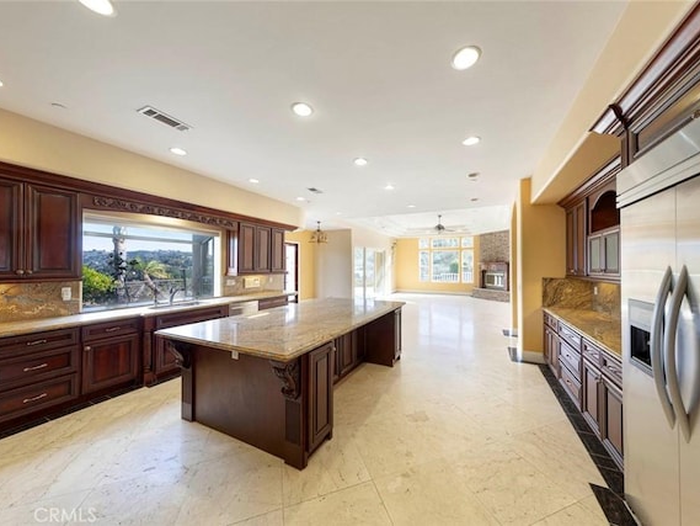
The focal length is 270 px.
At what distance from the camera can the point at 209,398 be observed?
101 inches

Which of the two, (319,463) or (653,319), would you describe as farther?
(319,463)

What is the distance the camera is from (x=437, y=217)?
29.6 ft

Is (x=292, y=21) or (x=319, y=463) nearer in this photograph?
(x=292, y=21)

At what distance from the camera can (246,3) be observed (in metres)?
1.44

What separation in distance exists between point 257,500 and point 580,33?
133 inches

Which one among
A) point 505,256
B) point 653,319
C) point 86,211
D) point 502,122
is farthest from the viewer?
point 505,256

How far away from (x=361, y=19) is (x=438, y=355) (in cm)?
431

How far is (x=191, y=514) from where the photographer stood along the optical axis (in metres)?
1.67

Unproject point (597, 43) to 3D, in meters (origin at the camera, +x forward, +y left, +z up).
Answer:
(1.54, -1.48, 1.30)

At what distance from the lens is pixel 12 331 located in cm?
258

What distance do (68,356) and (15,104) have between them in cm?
232

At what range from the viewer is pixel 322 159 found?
11.4ft

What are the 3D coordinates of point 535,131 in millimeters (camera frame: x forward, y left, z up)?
(2541, -1811, 1276)

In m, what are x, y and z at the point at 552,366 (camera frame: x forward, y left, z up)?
(3.44, -2.69, -1.36)

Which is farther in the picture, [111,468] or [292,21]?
[111,468]

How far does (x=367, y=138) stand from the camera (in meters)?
2.85

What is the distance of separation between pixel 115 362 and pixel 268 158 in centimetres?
293

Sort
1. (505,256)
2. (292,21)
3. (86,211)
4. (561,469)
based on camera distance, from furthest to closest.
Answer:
(505,256) > (86,211) > (561,469) > (292,21)

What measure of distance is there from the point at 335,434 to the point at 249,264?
370 centimetres

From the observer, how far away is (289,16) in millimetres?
1501

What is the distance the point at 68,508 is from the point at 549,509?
289 cm

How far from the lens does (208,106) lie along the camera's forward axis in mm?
2410
